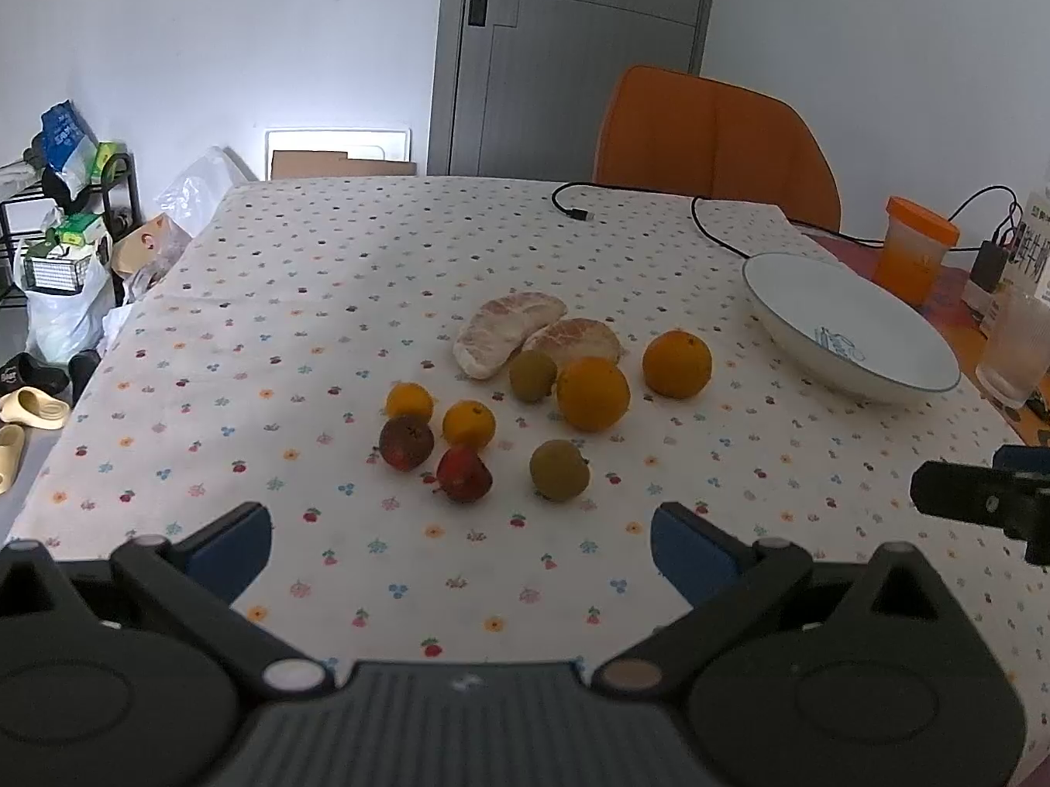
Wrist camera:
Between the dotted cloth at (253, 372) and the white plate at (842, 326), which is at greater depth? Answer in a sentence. I'd go with the white plate.
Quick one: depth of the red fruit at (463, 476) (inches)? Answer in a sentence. I'd estimate 9.6 in.
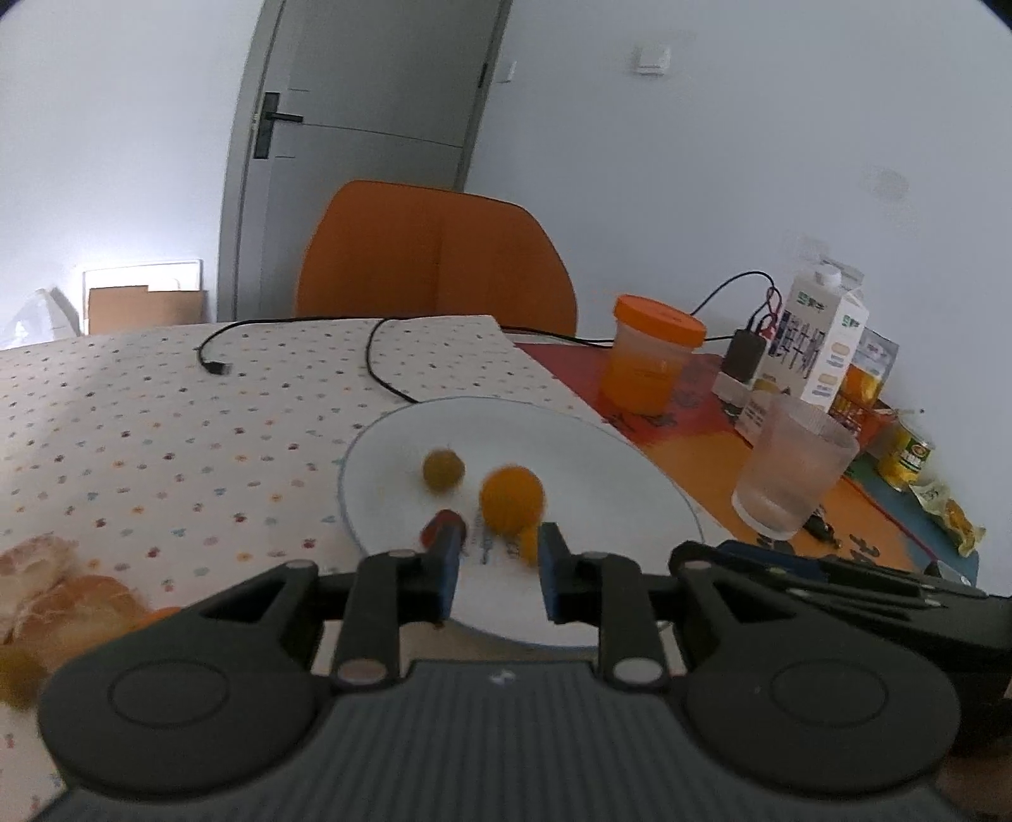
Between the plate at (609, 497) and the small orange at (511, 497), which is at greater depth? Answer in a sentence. I'd go with the plate.
